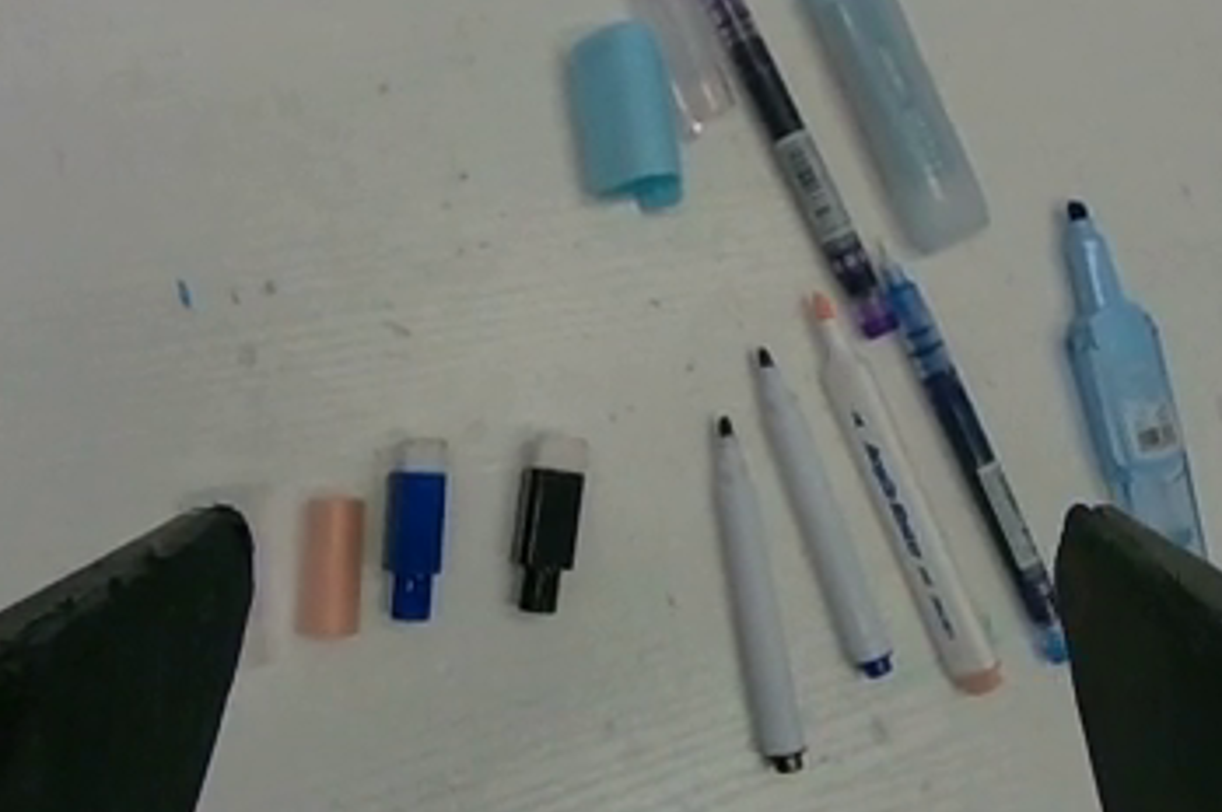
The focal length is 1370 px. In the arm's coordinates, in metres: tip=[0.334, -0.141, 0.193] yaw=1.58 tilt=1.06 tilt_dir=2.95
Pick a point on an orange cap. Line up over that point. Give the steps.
Orange cap: at (330, 561)
Where the gripper would land: (443, 539)
Error right in the picture ≈ -0.023 m
Error up in the picture ≈ -0.005 m
Picture right, in the arm's axes = (cos(yaw), sin(yaw)) = (cos(1.58), sin(1.58)) = (-0.009, 1.000)
Picture up, in the arm's axes = (-sin(yaw), cos(yaw)) = (-1.000, -0.009)
Move = error right × picture right + error up × picture up = -0.023 × (-0.009, 1.000) + (-0.005) × (-1.000, -0.009) = (0.005, -0.023) m
Target = tip + move = (0.334, -0.141) + (0.005, -0.023) = (0.339, -0.164) m
Distance to move = √(0.005² + (-0.023)²) = 0.024 m
Lined up before moving (within 0.02 m)? 0.024 ≥ 0.02, so no
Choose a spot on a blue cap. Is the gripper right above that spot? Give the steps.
Blue cap: at (621, 78)
Where the gripper would land: (443, 539)
Error right in the picture ≈ 0.037 m
Error up in the picture ≈ 0.110 m
Picture right, in the arm's axes = (cos(yaw), sin(yaw)) = (cos(1.58), sin(1.58)) = (-0.009, 1.000)
Picture up, in the arm's axes = (-sin(yaw), cos(yaw)) = (-1.000, -0.009)
Move = error right × picture right + error up × picture up = 0.037 × (-0.009, 1.000) + 0.110 × (-1.000, -0.009) = (-0.110, 0.036) m
Target = tip + move = (0.334, -0.141) + (-0.110, 0.036) = (0.224, -0.105) m
Distance to move = √((-0.110)² + 0.036²) = 0.116 m
Lined up (within 0.02 m)? 0.116 ≥ 0.02, so no
